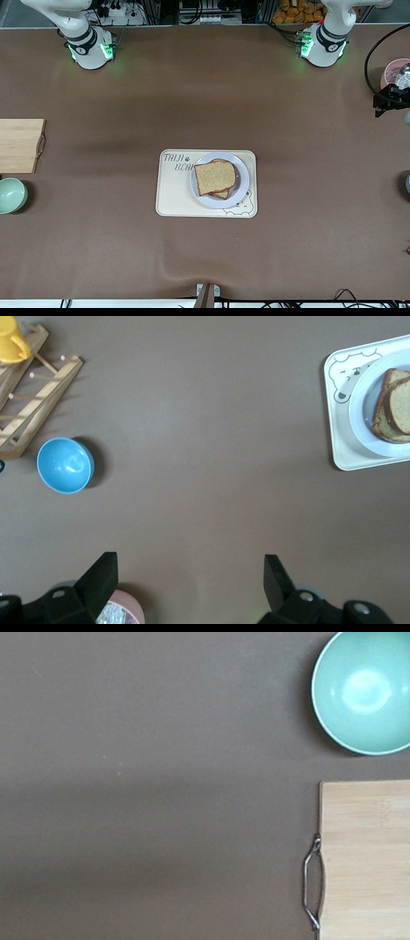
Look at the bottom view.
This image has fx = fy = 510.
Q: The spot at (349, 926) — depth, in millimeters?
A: Roughly 574 millimeters from the viewpoint.
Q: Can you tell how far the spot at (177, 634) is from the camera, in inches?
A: Its depth is about 21.8 inches.
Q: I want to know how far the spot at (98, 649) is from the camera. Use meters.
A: 0.558 meters or so.
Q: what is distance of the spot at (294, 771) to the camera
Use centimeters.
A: Approximately 56.6 centimeters.
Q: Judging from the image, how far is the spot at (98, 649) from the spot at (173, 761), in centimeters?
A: It comes to 14.4 centimeters.
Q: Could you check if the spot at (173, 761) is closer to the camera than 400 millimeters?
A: No.
